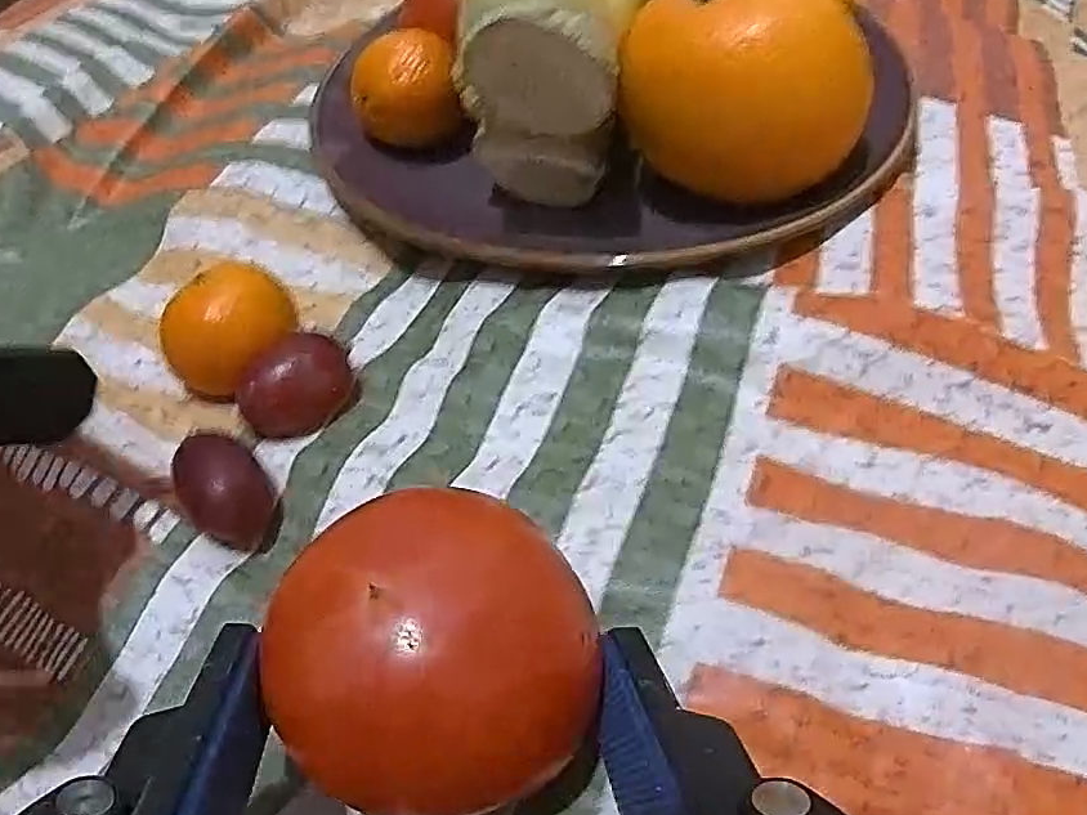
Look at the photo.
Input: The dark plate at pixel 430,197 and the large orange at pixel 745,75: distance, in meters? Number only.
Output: 0.093
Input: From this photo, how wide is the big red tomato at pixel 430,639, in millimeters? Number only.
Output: 47
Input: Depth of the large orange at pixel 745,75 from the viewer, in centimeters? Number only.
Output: 15.2
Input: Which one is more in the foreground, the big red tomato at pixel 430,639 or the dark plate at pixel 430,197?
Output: big red tomato
